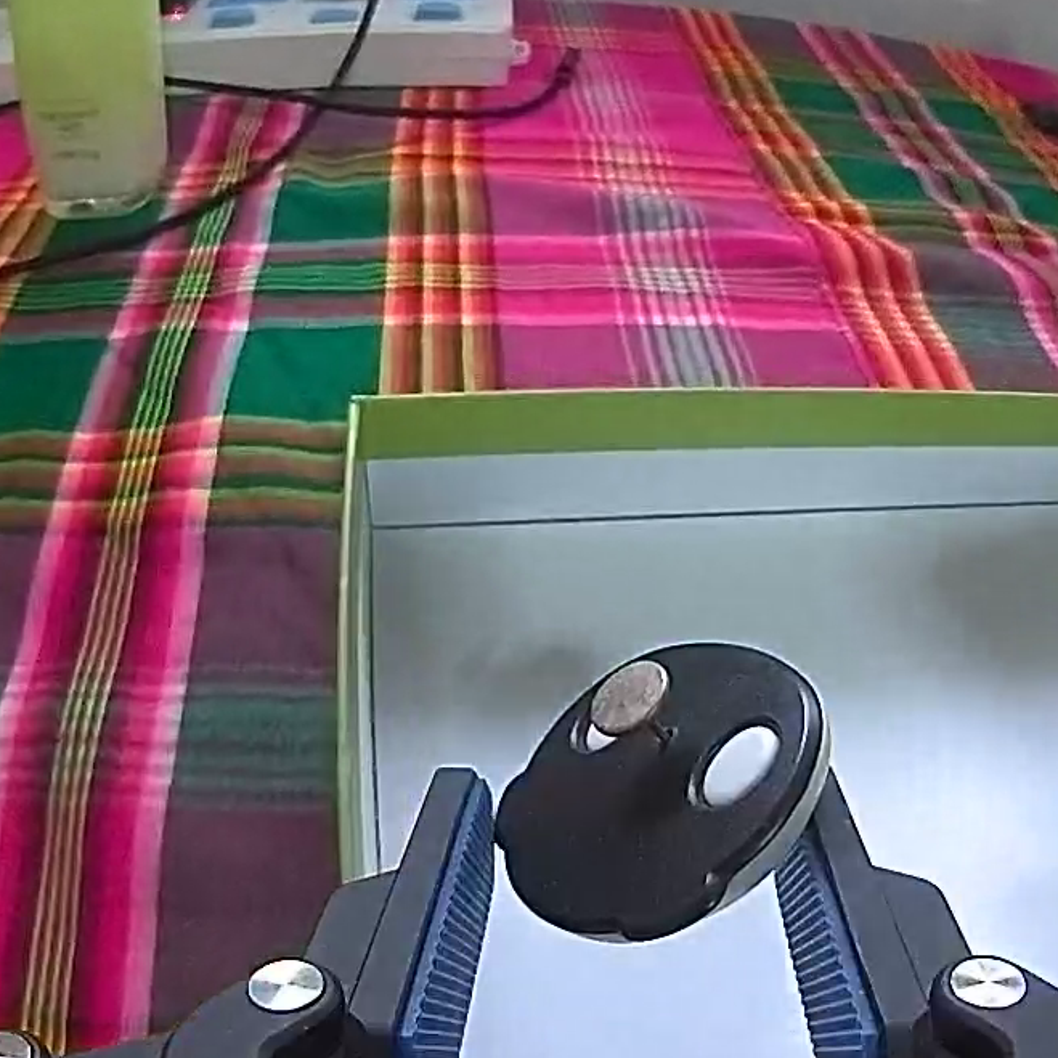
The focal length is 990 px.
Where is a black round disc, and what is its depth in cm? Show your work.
Position in the image: (659, 813)
Edge pixels: (541, 919), (792, 668)
Size in pixels = sqrt((792 - 541)**2 + (919 - 668)**2) = 355 px
Real size ~ 3.9 cm
Depth = focal length * real size / size in pixels = 990 * 3.9 / 355 = 10.9 cm
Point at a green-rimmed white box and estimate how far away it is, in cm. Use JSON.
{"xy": [793, 421], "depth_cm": 19.8}
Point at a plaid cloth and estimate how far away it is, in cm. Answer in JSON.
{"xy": [634, 227], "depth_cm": 28.7}
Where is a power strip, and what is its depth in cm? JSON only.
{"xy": [344, 18], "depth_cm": 33.3}
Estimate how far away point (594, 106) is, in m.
0.354
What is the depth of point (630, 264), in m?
0.279
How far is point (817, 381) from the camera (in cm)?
25.3
